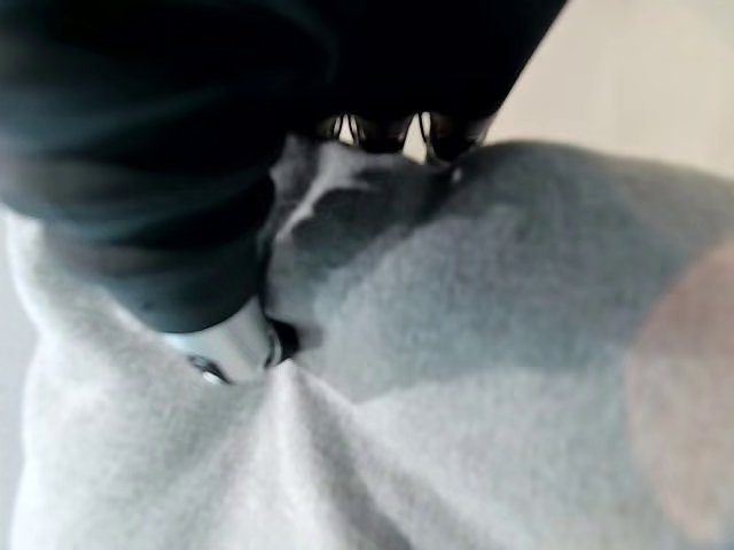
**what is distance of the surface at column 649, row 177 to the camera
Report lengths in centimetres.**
Approx. 8.8 centimetres

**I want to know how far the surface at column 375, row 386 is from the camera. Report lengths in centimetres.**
Approx. 10.4 centimetres

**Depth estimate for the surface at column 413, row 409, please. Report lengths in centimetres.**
Approx. 9.9 centimetres

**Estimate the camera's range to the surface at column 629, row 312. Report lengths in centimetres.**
Approx. 8.3 centimetres

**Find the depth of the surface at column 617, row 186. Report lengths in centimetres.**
Approx. 8.7 centimetres

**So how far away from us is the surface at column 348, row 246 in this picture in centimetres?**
Approx. 10.0 centimetres

